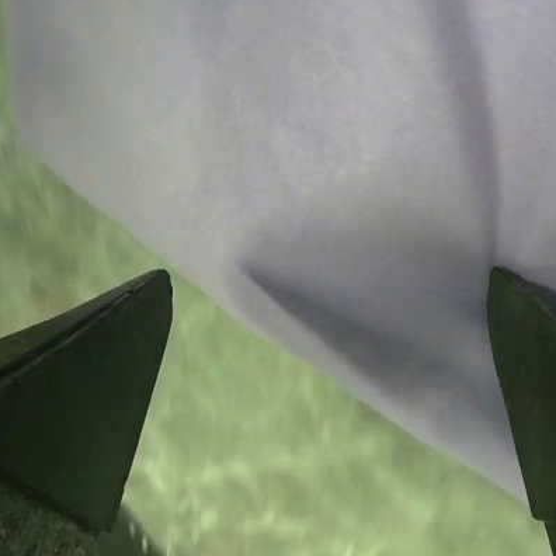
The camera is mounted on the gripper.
From the fingertips, how far forward (along the gripper axis) is the wrinkled cloth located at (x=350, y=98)?
[1] 4.5 cm
[2] 2.2 cm
[3] 9.2 cm
[4] 19.0 cm
1
hand lined up w/ the wrinkled cloth to within 5 cm?
[1] Yes
[2] No
1
